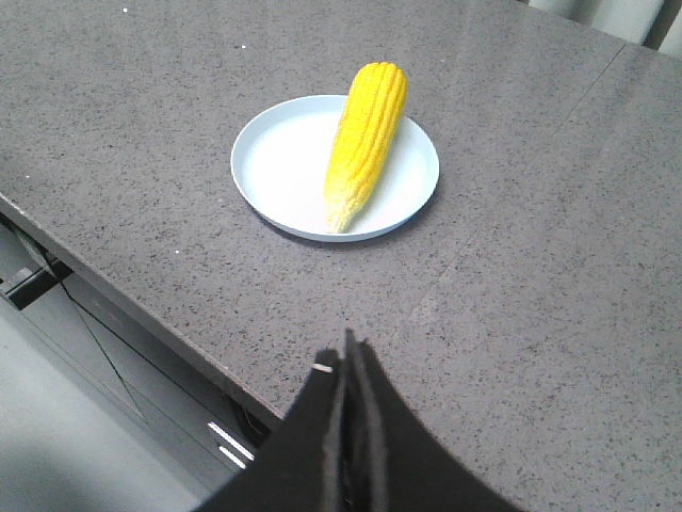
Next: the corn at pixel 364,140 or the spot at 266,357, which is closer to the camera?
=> spot at 266,357
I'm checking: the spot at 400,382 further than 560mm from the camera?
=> no
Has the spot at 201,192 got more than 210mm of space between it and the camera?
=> yes
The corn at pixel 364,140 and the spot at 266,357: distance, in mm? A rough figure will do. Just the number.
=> 197
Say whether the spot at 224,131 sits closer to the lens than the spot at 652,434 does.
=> no
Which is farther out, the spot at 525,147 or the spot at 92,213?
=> spot at 525,147
